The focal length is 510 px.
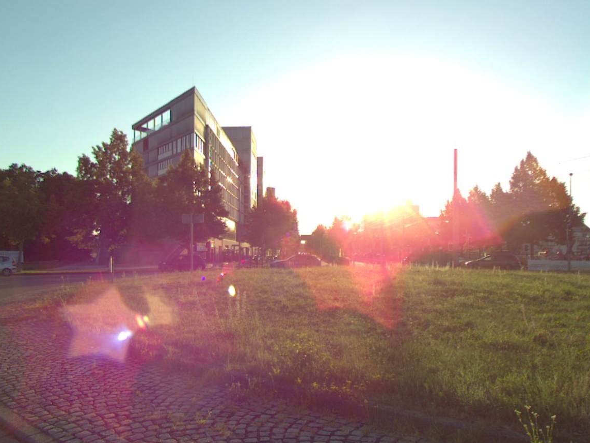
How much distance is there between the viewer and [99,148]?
1925 inches

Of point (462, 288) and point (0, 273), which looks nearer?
point (462, 288)

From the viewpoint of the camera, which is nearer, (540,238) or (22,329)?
(22,329)

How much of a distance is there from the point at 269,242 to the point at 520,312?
62.4 meters

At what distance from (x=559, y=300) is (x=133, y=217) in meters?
40.8

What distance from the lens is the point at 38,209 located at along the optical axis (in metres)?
41.9

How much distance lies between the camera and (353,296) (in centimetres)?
1244

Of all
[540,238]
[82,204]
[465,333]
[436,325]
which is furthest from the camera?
[540,238]

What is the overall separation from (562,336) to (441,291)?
20.8ft

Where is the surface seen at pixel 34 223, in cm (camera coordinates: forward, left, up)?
(4484, 2347, -15)

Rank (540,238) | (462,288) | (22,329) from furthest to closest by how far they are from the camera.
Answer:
1. (540,238)
2. (462,288)
3. (22,329)

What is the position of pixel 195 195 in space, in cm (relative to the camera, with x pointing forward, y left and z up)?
(5408, 1054, 268)

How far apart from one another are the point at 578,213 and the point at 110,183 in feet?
191

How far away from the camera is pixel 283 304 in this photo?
11006 millimetres

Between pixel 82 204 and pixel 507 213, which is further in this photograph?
pixel 507 213

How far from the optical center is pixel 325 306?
1058 cm

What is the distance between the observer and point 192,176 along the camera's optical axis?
53.3 m

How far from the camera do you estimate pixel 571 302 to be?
11327mm

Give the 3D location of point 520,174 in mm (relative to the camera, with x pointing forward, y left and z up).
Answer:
(72947, -30546, 6071)

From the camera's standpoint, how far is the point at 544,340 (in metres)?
6.71

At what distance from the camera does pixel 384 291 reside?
14.0m

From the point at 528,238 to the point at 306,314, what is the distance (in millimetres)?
68198

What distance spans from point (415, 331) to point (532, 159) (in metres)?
71.1
